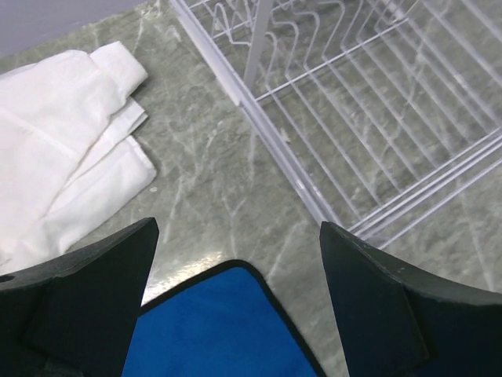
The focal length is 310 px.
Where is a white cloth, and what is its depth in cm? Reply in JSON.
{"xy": [68, 115], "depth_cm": 36.5}
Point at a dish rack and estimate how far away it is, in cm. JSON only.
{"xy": [370, 97], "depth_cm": 41.5}
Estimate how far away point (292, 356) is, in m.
0.32
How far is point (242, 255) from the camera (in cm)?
35.5
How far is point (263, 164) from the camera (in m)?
0.39
